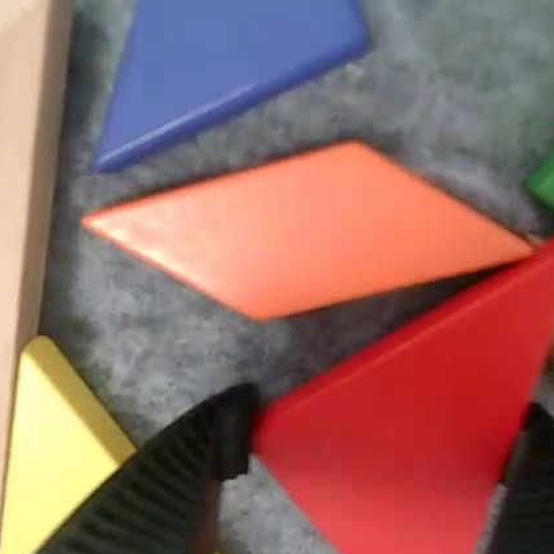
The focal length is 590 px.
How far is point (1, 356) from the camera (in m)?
0.104
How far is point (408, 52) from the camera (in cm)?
9.7
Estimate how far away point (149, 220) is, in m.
0.098
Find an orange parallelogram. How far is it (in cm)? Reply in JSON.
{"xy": [310, 230], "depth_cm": 9.8}
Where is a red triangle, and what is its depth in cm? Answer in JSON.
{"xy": [415, 443], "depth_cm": 11.0}
